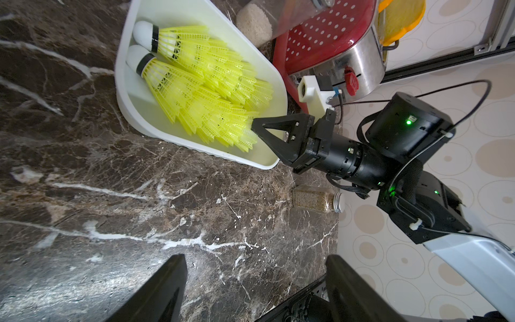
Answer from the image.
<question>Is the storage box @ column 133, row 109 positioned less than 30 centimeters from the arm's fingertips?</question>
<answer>Yes.</answer>
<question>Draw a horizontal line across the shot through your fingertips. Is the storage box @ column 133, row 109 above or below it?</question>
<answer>Above.</answer>
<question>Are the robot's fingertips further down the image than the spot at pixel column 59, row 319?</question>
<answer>No.</answer>
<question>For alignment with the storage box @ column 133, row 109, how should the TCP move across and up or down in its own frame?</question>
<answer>Left: 10.3 centimeters, up: 5.6 centimeters.</answer>
